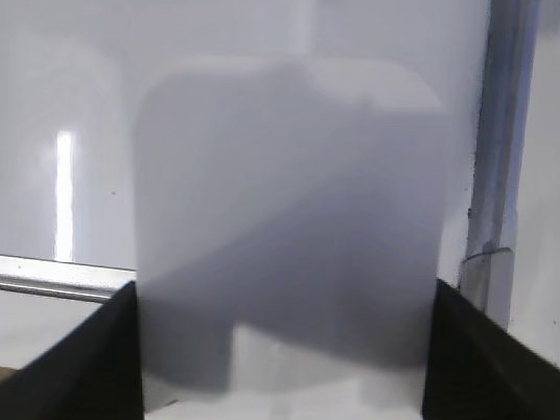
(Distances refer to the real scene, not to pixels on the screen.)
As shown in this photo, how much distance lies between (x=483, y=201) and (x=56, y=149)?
202mm

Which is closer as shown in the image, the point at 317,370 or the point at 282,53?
the point at 317,370

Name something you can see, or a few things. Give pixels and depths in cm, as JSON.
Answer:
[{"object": "white eraser", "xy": [285, 179], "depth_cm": 11.1}]

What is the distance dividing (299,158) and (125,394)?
0.058 metres

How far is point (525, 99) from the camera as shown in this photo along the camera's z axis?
0.218 m

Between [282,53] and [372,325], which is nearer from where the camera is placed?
[372,325]

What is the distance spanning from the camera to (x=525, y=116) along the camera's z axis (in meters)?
0.219

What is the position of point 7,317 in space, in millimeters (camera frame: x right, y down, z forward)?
(-144, 57, 276)

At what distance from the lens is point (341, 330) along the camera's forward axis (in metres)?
0.116

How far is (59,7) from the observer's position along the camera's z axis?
246 mm

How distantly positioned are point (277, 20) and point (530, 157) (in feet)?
0.415

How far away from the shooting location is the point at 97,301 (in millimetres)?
264

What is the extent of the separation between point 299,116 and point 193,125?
0.076 ft

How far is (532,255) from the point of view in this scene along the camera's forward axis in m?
0.230

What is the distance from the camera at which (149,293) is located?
11.2 cm

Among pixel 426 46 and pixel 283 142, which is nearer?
pixel 283 142

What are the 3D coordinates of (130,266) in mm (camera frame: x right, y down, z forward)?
(-75, 28, 257)

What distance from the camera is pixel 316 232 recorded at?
4.41 inches
